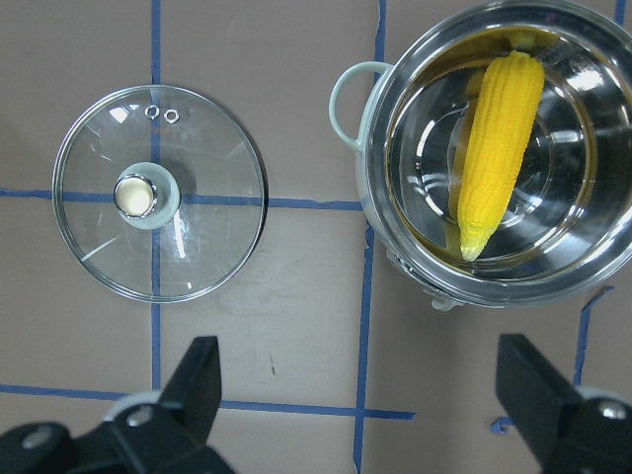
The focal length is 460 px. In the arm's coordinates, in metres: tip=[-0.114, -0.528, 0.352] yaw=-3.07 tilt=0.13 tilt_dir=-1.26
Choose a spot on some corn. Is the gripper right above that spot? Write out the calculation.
Corn: pixel (512, 86)
Spot straight below the gripper: (351, 243)
Error right in the image ≈ 0.140 m
Error up in the image ≈ 0.144 m
Image right, in the arm's axes = (cos(yaw), sin(yaw)) = (cos(-3.07), sin(-3.07)) = (-0.997, -0.072)
Image up, in the arm's axes = (-sin(yaw), cos(yaw)) = (0.072, -0.997)
Move = error right · image right + error up · image up = 0.140 · (-0.997, -0.072) + 0.144 · (0.072, -0.997) = (-0.129, -0.154) m
Target = tip + move = (-0.114, -0.528) + (-0.129, -0.154) = (-0.243, -0.682) m
Length of the move = √((-0.129)² + (-0.154)²) = 0.201 m
Lined up (within 0.02 m)? 0.201 ≥ 0.02, so no
